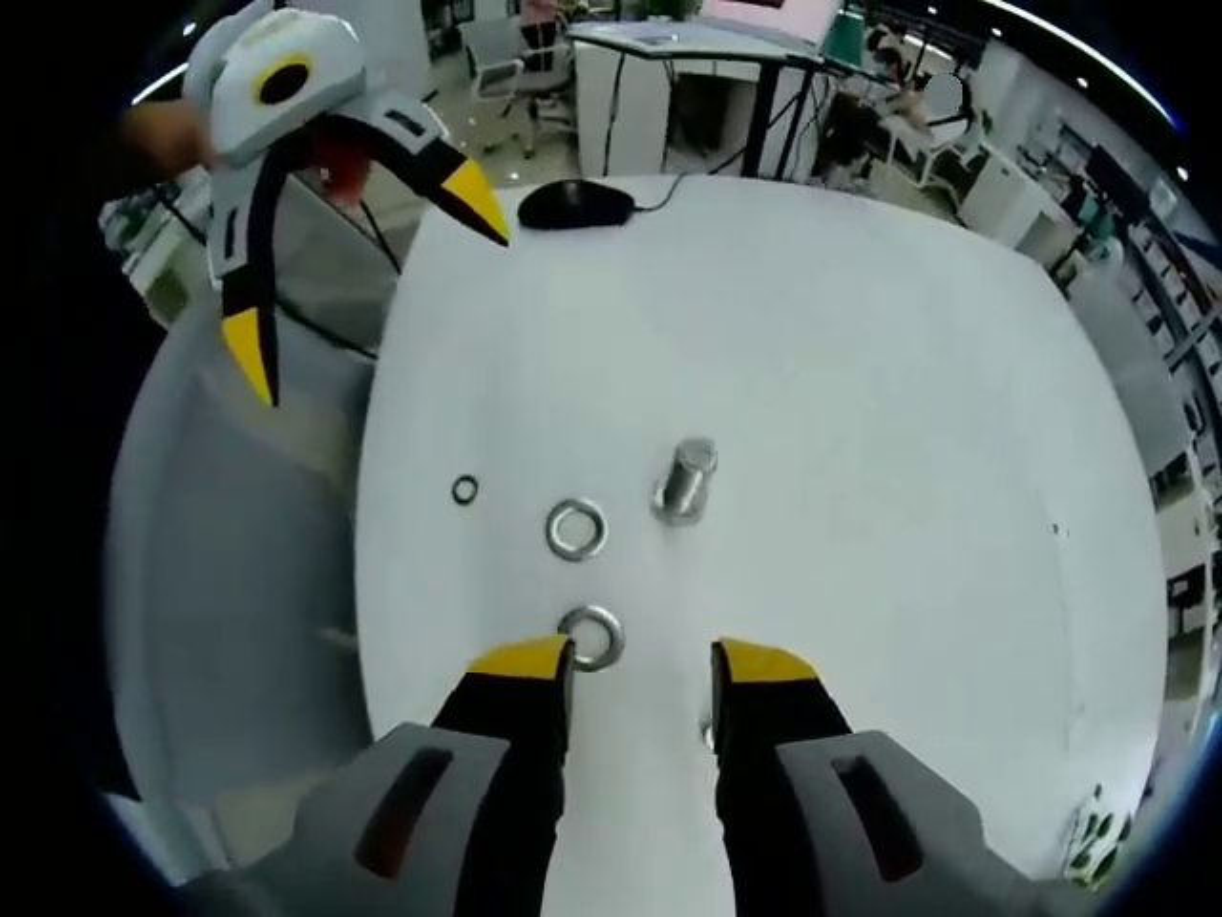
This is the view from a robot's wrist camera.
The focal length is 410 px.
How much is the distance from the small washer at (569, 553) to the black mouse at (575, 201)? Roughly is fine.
31 centimeters
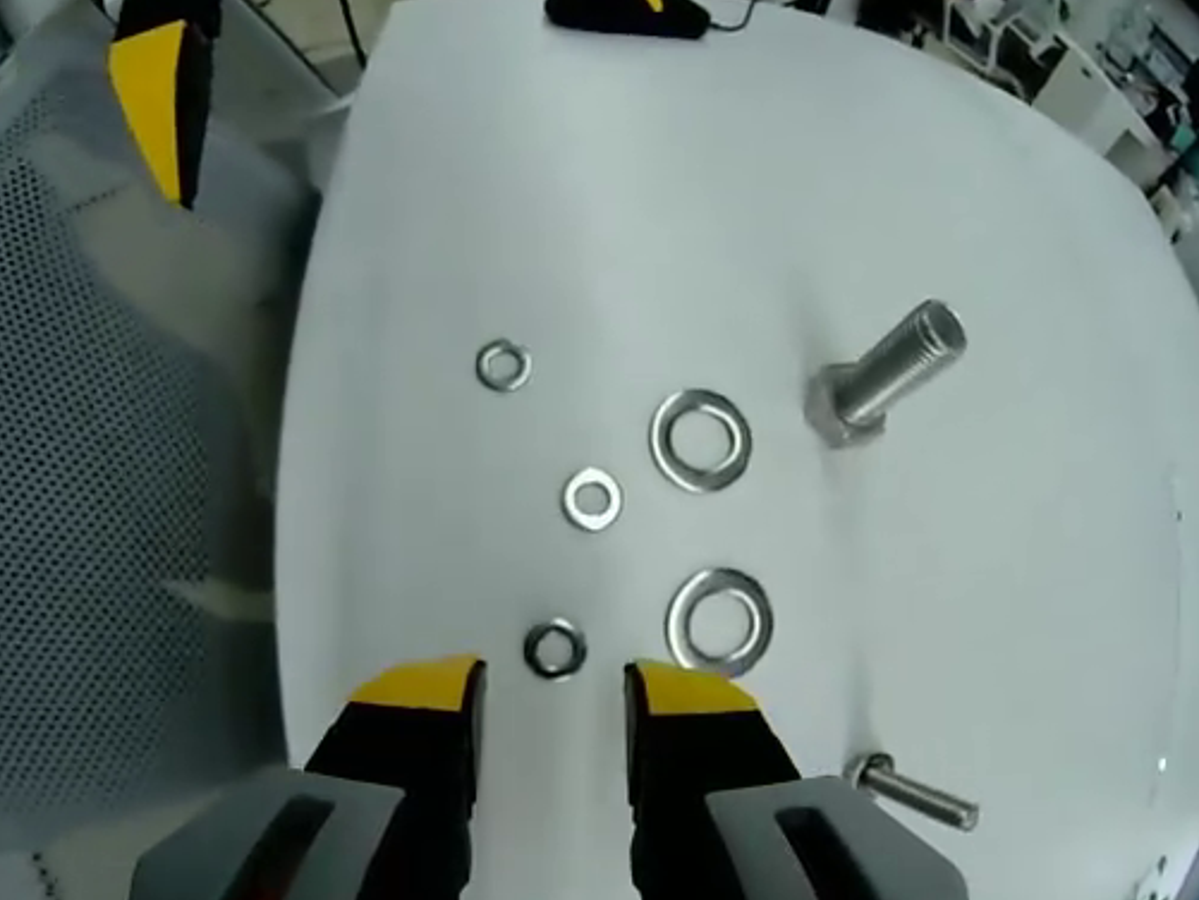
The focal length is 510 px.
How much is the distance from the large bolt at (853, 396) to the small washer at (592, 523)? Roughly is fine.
10 centimeters
